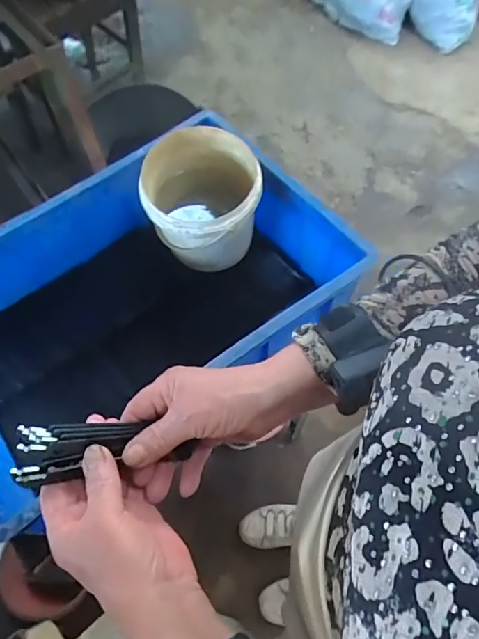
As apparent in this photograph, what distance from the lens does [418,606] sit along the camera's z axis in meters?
0.159

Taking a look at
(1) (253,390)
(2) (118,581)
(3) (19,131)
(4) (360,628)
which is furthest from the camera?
(3) (19,131)

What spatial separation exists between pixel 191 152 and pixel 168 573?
549 millimetres

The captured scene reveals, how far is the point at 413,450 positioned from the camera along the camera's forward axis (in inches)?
7.47

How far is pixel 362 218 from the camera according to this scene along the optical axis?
1849 mm

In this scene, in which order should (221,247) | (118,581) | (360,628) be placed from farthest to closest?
(221,247), (118,581), (360,628)

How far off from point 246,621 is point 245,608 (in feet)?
0.096

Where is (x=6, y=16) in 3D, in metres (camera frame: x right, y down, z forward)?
(-0.548, -0.713, 1.081)

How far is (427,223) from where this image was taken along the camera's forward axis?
177.9 cm

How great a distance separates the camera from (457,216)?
178.4cm

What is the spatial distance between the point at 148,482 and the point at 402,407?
22.3cm

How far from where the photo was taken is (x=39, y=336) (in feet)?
2.128

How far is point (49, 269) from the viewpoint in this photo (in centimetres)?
70.1

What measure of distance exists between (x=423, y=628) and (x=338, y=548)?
0.123 m

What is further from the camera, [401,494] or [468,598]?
[401,494]

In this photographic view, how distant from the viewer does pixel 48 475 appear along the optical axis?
32.4 centimetres

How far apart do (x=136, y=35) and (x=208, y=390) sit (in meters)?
1.826

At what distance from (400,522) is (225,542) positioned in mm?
1113

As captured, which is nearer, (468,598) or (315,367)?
(468,598)

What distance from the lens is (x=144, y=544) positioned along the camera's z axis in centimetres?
28.7

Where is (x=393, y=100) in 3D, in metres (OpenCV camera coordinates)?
(0.792, -1.129, 2.382)

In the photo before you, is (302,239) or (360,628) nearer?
(360,628)

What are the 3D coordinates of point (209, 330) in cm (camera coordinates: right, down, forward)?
(-4.6, 1.7, 70.8)
